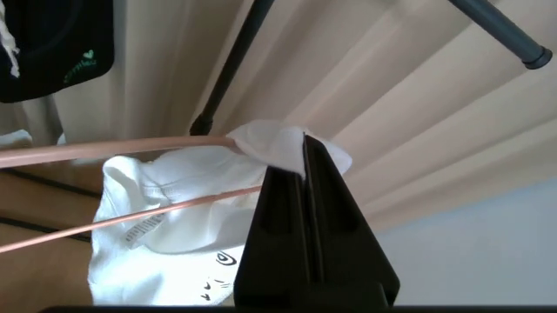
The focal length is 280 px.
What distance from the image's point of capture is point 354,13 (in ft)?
1.668

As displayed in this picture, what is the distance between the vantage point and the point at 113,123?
929mm

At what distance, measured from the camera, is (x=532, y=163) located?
792 millimetres

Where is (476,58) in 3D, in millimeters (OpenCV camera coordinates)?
(386, -190, 537)

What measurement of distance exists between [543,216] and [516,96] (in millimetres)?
430

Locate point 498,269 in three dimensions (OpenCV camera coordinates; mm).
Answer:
(676, 348, 847)

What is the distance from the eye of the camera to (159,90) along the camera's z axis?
0.752 m

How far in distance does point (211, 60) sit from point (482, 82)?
0.592 meters

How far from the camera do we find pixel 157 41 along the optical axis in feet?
2.010

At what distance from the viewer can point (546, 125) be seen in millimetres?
665

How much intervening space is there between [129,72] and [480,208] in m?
1.165

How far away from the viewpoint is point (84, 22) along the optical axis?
543 millimetres

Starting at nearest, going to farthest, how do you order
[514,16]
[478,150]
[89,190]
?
[514,16] → [478,150] → [89,190]

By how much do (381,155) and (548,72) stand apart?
16.75 inches

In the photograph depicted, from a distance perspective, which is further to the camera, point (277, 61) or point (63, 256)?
point (63, 256)

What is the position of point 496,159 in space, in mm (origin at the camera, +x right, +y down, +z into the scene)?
(632, 8, 800)

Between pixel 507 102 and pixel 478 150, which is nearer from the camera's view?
pixel 507 102

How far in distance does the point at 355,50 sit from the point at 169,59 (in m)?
0.418

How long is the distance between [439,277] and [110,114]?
1.252m

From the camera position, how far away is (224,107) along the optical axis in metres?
0.814

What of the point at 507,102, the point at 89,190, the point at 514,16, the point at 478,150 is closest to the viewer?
the point at 514,16

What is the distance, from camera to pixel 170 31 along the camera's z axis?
585 millimetres

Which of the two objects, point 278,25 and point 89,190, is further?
point 89,190
